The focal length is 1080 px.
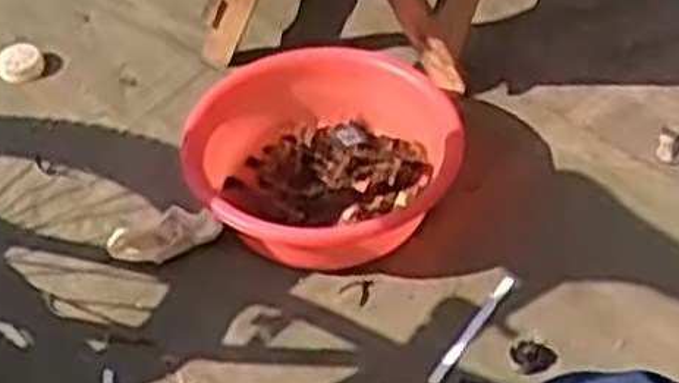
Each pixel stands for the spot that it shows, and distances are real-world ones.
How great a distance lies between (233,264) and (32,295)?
19.0 centimetres

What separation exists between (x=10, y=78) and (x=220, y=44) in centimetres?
24.6

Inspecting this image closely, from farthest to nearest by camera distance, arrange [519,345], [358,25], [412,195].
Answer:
[358,25], [412,195], [519,345]

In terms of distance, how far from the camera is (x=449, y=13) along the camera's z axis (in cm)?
118.6

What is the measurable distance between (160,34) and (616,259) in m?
0.58

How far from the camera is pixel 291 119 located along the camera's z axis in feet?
3.63

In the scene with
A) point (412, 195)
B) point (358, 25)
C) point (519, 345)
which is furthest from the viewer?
point (358, 25)

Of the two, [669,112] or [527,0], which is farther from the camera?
[527,0]

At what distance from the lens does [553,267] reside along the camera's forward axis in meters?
1.02

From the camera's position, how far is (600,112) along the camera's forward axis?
1171mm

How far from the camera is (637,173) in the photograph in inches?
43.58

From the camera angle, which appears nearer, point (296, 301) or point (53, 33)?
point (296, 301)

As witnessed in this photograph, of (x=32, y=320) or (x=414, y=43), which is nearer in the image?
(x=32, y=320)

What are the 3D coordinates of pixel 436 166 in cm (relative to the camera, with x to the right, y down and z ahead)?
(9.6, -2.5, 107.1)

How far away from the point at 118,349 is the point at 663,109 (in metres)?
0.62

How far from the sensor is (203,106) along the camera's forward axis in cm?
109.1

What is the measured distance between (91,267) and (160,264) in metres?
0.07

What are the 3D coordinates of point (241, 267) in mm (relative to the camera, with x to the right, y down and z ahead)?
(-92, 71, 1014)

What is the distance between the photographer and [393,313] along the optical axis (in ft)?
3.25

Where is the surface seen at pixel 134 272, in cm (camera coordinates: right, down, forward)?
(-19.5, 7.7, 102.5)

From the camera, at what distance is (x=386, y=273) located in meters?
1.03

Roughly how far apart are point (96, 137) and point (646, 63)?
24.63 inches

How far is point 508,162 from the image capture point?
111.7 cm
